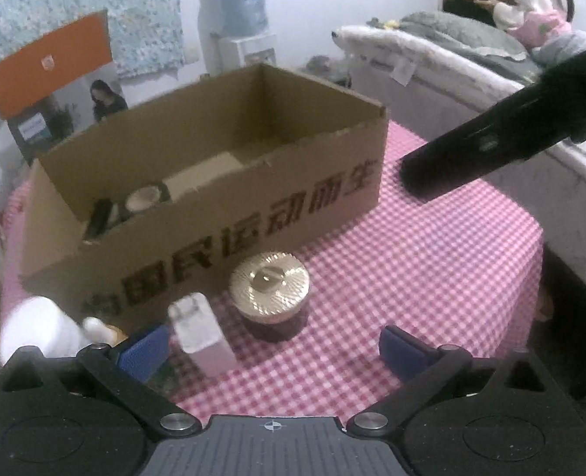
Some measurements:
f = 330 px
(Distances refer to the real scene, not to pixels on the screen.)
As the crow flies, the spot at pixel x=204, y=261 to the spot at pixel x=127, y=6 is 176.1 cm.
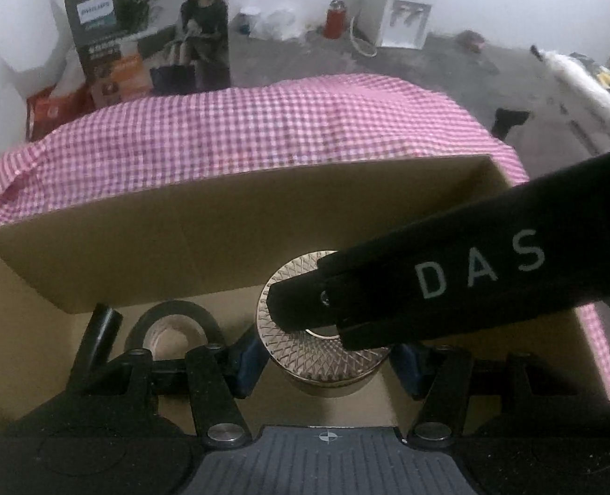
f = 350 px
As the crow flies, the spot at pixel x=407, y=179 to the spot at pixel x=60, y=197 is 31.2 cm.
